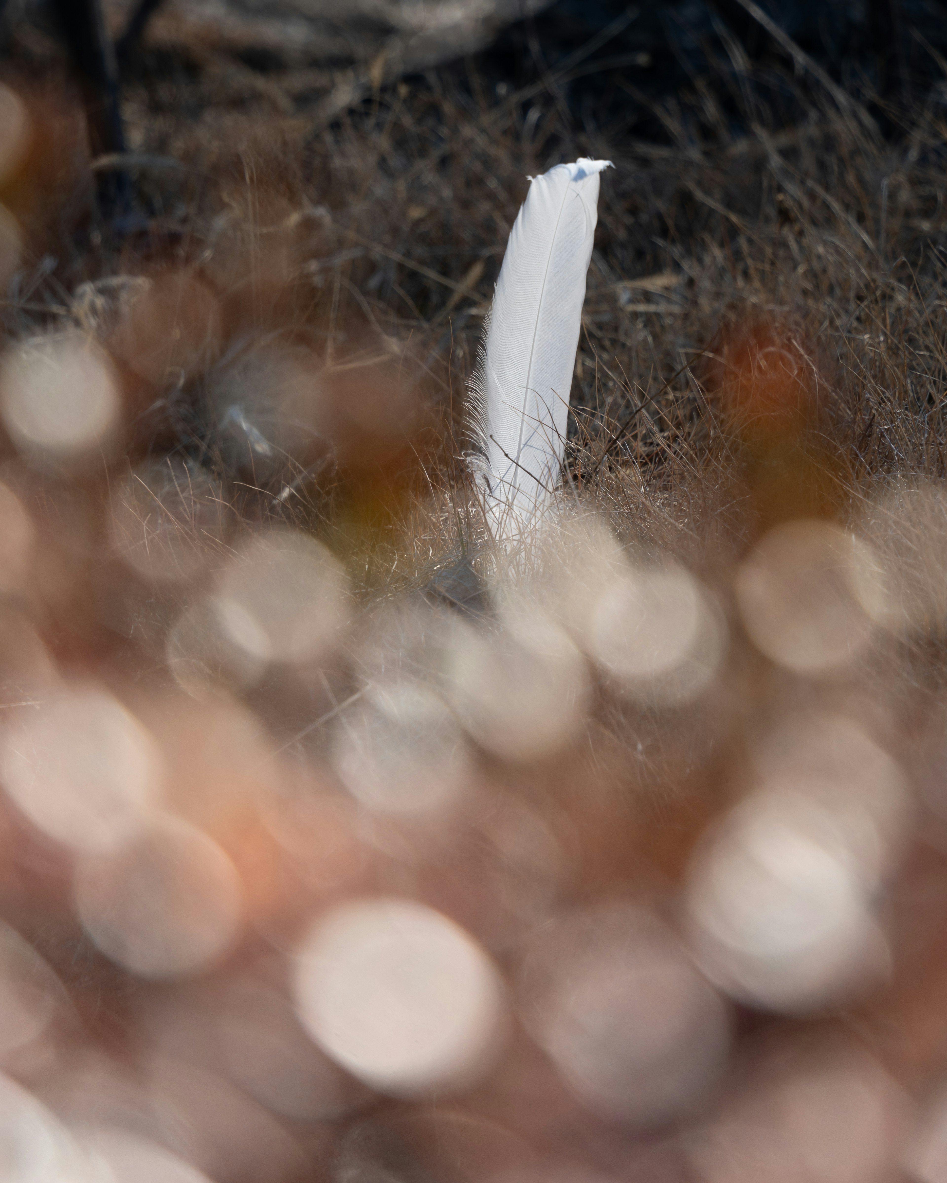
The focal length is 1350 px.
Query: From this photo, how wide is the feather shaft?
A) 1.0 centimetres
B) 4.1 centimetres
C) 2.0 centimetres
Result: B
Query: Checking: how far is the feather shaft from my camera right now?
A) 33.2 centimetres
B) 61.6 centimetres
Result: B
